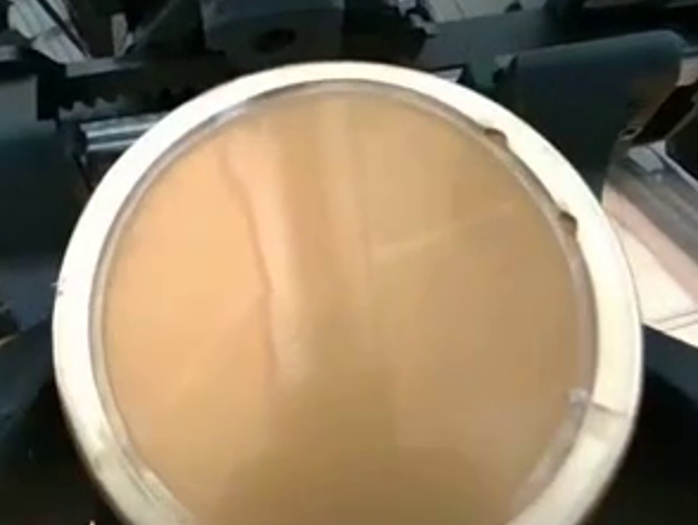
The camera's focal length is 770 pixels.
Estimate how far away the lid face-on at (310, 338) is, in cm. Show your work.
Real size ≈ 5.8 cm
Opposite edges: (53, 338), (642, 338)
Size in the image = 642 − 53 = 589 px
Depth = focal length × real size / size in the image = 770 × 5.8 / 589 = 7.6 cm
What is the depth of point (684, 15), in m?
0.127
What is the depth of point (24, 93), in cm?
12.4
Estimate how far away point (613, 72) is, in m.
0.120
